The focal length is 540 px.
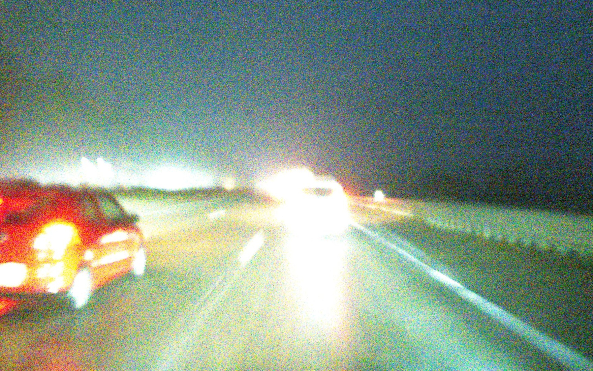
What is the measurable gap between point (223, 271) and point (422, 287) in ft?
12.0

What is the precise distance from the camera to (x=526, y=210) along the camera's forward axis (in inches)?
575

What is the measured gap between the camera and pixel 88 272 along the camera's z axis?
6775 mm

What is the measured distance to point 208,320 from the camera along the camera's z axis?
253 inches

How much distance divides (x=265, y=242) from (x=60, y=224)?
398 inches

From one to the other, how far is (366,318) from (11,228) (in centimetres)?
409

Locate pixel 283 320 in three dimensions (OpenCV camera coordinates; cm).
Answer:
(-16, 155, 655)

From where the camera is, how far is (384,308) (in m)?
7.19

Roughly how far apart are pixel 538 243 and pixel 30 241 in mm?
12733

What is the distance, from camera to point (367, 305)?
7.58 metres

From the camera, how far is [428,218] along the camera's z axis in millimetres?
25248

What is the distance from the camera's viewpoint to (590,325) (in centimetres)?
639

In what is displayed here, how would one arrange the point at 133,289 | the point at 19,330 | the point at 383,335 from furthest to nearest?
the point at 133,289 > the point at 383,335 > the point at 19,330

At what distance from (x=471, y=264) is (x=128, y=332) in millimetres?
8072

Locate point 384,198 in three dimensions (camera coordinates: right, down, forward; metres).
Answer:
(6.56, 0.94, 40.58)

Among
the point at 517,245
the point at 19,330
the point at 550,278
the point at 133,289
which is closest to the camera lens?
the point at 19,330

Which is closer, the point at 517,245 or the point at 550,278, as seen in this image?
the point at 550,278

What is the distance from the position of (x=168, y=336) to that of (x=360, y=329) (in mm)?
2119

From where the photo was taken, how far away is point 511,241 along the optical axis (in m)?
15.3

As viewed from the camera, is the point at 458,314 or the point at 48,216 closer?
the point at 48,216

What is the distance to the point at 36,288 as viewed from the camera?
5466 millimetres

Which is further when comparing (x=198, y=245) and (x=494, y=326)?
(x=198, y=245)

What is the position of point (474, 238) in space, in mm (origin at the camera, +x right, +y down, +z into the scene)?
(5683, 1609, 17287)
